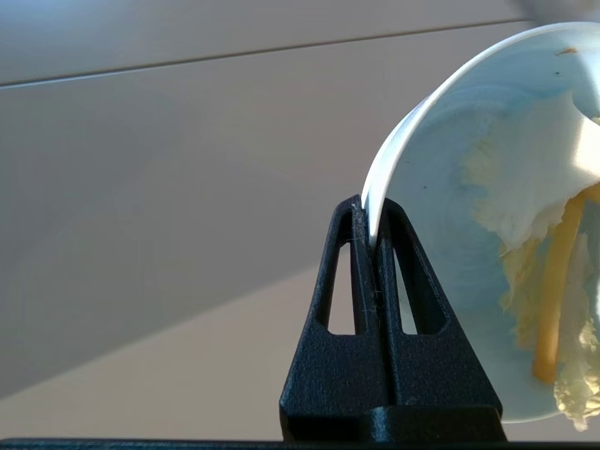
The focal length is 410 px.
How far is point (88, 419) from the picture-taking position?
22.6cm

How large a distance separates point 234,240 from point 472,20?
38.5 cm

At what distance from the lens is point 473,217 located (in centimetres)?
17.0

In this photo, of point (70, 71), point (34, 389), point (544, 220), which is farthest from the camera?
point (70, 71)

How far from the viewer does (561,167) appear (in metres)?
0.151

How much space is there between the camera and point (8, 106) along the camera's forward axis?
0.309 m

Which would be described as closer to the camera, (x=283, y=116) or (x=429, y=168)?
(x=429, y=168)

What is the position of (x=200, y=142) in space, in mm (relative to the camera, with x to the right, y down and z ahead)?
(-76, -64, 322)

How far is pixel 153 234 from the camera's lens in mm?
281

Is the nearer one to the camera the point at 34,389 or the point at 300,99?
the point at 34,389

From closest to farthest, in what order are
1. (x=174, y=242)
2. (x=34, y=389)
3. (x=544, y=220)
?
(x=544, y=220) → (x=34, y=389) → (x=174, y=242)

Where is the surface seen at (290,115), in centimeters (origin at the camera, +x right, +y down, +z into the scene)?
(-0.8, -9.3, 35.0)

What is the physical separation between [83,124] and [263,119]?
0.437ft

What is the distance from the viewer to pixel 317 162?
1.086 feet

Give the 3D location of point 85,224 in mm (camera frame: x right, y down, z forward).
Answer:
(-140, 0, 277)

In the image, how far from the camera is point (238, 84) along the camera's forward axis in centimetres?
35.6

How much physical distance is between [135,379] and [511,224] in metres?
0.216

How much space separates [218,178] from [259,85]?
103mm

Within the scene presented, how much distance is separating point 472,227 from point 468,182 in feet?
0.065

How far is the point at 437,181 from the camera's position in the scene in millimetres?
166

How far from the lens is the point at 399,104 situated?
378mm

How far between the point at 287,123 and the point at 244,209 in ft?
0.300

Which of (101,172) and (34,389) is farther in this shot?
(101,172)
